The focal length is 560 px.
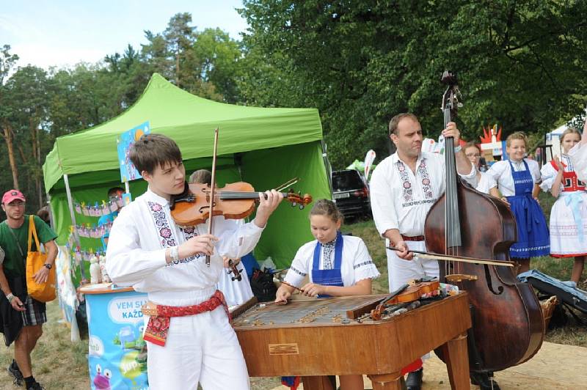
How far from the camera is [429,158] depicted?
11.7 ft

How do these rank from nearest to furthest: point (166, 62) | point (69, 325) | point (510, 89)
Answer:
point (69, 325)
point (510, 89)
point (166, 62)

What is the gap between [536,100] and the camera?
13.6 metres

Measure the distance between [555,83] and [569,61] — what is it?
0.60 m

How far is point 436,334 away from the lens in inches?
95.3

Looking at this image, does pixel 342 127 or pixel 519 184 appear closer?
pixel 519 184

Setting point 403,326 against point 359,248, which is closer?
point 403,326

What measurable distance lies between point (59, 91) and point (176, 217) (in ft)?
135

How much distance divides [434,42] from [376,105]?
1.91m

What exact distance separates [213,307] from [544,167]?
5.06 metres

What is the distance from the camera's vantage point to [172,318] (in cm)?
225

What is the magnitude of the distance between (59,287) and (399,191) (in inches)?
242

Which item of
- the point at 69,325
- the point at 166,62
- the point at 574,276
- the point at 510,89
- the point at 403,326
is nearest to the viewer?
the point at 403,326

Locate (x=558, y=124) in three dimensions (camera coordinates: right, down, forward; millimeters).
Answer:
(8303, -2200, 17734)

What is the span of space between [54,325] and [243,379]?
6.88 meters

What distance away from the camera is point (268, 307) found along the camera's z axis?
112 inches

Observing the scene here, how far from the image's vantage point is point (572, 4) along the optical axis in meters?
11.3

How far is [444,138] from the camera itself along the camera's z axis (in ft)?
10.7

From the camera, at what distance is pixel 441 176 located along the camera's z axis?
140 inches

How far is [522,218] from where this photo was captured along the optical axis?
5.88 meters

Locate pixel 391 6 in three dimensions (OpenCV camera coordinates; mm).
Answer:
(2113, -4076, 12188)

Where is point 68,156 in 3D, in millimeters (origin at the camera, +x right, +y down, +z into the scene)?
(-2446, -419, 6145)

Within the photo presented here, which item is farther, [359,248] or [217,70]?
[217,70]
